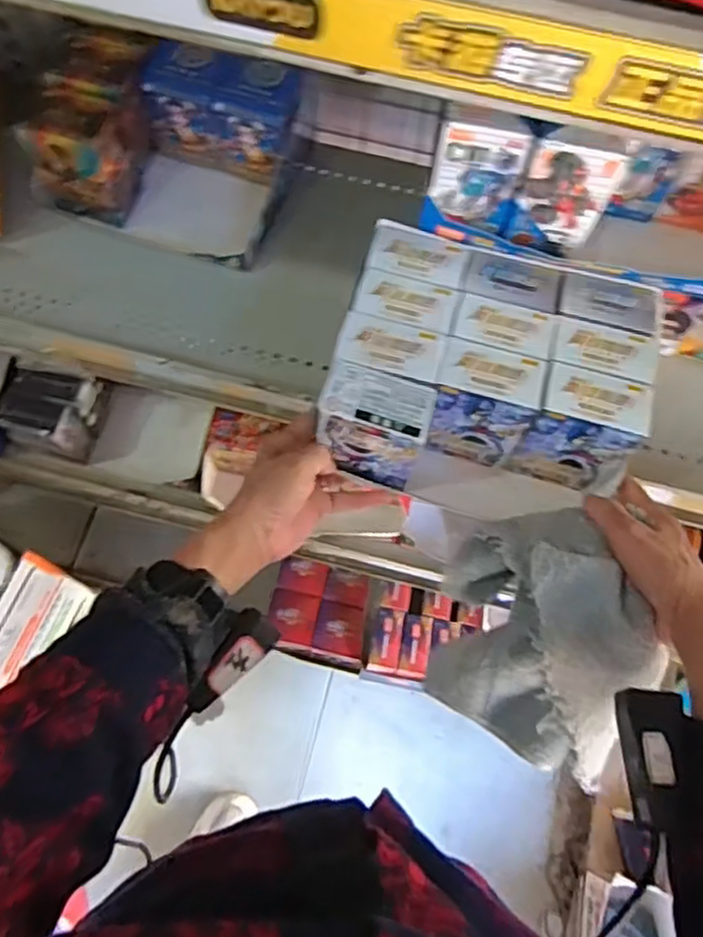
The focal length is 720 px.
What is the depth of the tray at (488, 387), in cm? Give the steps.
Edges: (333, 348), (650, 427)
True size ~ 24.6 cm
Size in the image = sqrt((650 - 333)**2 + (427 - 348)**2) = 327 px
Depth = focal length * true size / size in the image = 720 * 24.6 / 327 = 54.2 cm
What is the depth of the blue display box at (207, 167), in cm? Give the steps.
Edges: (236, 53), (196, 257)
True size ~ 18.7 cm
Size in the image = sqrt((236 - 196)**2 + (257 - 53)**2) = 208 px
Depth = focal length * true size / size in the image = 720 * 18.7 / 208 = 64.7 cm
